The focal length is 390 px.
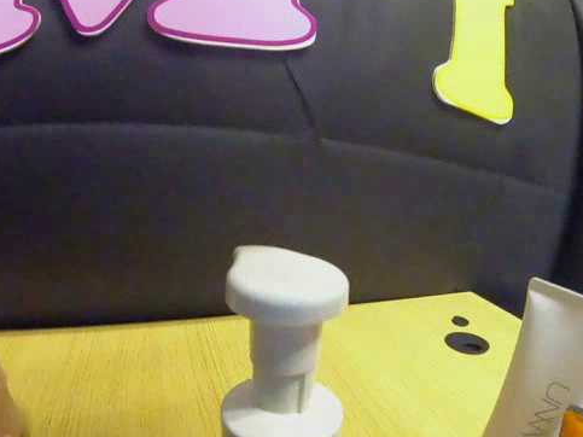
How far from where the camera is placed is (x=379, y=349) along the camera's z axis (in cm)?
40.3

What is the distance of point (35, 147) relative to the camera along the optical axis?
29.0cm

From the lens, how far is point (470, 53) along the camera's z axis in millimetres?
424

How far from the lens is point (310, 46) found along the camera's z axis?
0.354 metres

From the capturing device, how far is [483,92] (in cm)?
44.9

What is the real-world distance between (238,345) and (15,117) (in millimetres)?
345

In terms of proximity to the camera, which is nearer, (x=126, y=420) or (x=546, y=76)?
(x=126, y=420)

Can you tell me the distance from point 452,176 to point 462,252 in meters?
0.141

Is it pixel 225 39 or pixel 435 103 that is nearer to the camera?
pixel 225 39

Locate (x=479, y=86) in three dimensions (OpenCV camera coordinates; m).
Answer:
(0.240, -0.209, 0.445)

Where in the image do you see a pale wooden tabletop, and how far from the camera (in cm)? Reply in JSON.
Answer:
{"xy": [139, 379], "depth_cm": 31.7}

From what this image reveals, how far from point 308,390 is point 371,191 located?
35.1cm

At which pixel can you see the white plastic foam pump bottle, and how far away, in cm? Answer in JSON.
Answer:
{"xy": [280, 415], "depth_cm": 11.0}

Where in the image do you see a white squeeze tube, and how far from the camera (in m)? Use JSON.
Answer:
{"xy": [549, 391], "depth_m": 0.144}

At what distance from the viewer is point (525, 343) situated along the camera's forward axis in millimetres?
162

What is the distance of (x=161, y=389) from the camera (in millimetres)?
307

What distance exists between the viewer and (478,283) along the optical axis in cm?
58.5

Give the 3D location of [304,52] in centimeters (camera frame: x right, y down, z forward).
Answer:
(1.2, -18.7, 35.3)

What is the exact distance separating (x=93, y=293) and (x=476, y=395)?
0.416m
